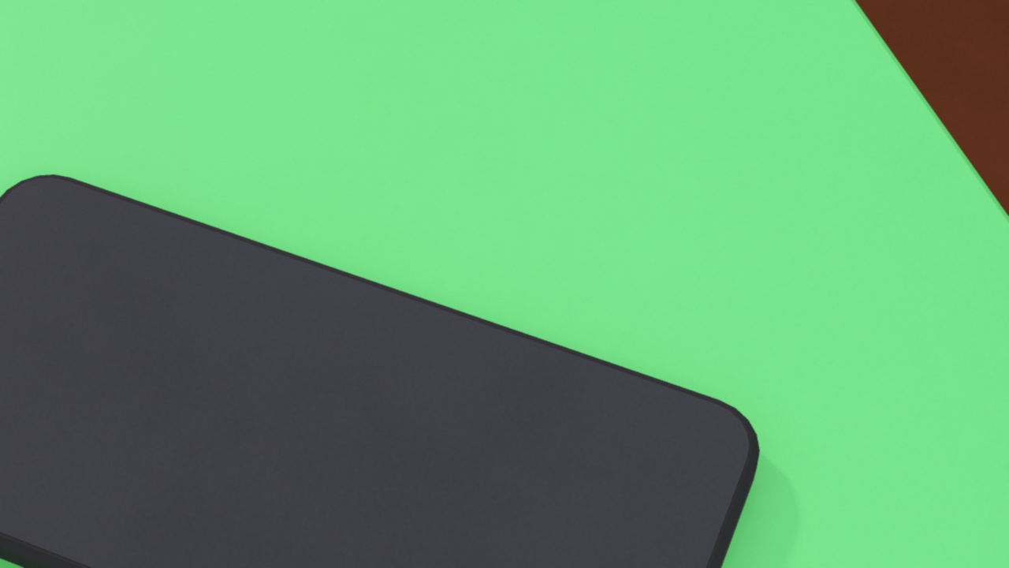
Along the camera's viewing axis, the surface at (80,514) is 32.4 centimeters out.
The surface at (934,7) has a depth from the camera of 150.1 centimeters.
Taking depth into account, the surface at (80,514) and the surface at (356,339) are 5.7 centimeters apart.
